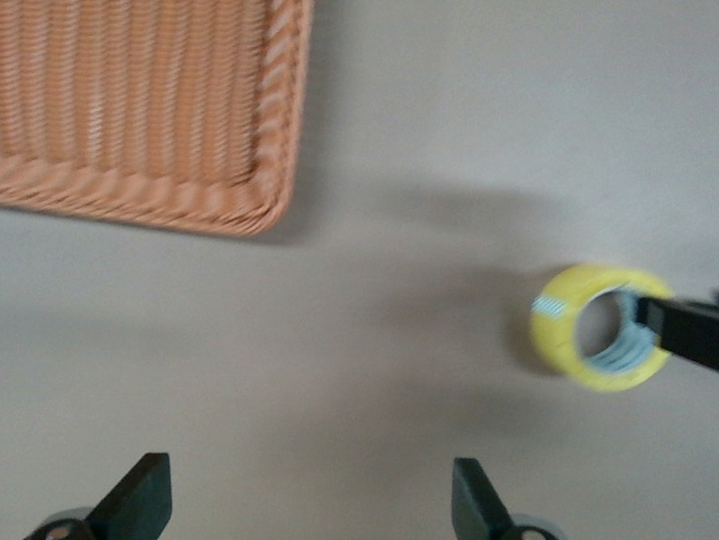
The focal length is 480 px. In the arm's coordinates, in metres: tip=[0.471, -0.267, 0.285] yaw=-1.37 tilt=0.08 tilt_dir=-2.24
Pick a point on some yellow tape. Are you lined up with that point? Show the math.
Yellow tape: at (633, 358)
Where the gripper would land: (315, 322)
Error right in the image ~ 0.293 m
Error up in the image ~ -0.038 m
Image right, in the arm's axes = (cos(yaw), sin(yaw)) = (cos(-1.37), sin(-1.37)) = (0.199, -0.980)
Image up, in the arm's axes = (-sin(yaw), cos(yaw)) = (0.980, 0.199)
Move = error right * image right + error up * image up = 0.293 * (0.199, -0.980) + (-0.038) * (0.980, 0.199) = (0.021, -0.295) m
New position = tip + move = (0.471, -0.267) + (0.021, -0.295) = (0.492, -0.562) m
Length of the move = sqrt(0.021**2 + (-0.295)**2) = 0.296 m
Lined up (within 0.02 m)? 0.296 >= 0.02, so no
